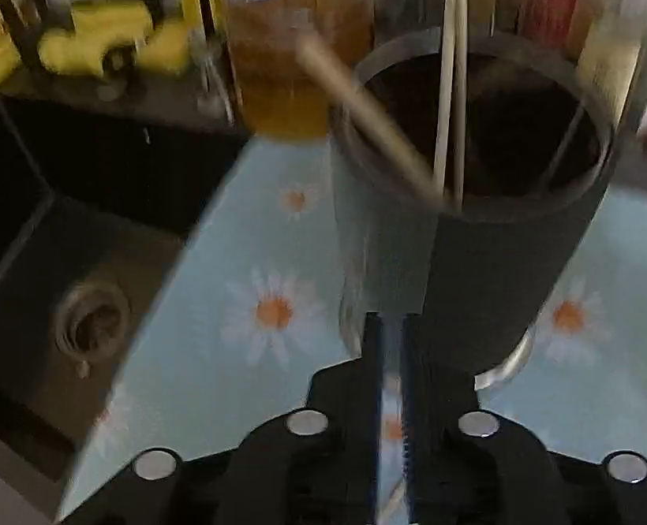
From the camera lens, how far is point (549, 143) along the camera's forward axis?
0.189 meters

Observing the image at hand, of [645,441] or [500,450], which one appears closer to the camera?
[500,450]

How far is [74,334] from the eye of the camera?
525 millimetres

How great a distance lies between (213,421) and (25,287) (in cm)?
44.7

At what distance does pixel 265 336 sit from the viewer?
11.61 inches

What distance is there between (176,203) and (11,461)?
1.047 feet

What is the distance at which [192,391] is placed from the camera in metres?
0.278

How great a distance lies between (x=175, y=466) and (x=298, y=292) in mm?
239

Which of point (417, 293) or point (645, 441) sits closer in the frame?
point (417, 293)

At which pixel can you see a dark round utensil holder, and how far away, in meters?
[468,238], 0.140 meters

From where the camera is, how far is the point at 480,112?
204mm

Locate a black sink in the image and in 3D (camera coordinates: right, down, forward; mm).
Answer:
[19,232], at (-435, -30, 593)

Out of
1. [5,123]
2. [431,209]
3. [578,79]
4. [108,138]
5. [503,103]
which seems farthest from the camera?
[5,123]

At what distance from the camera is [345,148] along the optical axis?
15.3 cm

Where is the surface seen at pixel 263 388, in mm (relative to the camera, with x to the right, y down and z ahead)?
(-36, 73, 277)

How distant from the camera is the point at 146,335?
0.299 m

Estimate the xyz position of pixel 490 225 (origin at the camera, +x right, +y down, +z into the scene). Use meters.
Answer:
(0.048, -0.010, 0.133)

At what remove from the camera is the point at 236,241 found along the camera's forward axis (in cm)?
33.5

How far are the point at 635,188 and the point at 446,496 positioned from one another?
358 mm
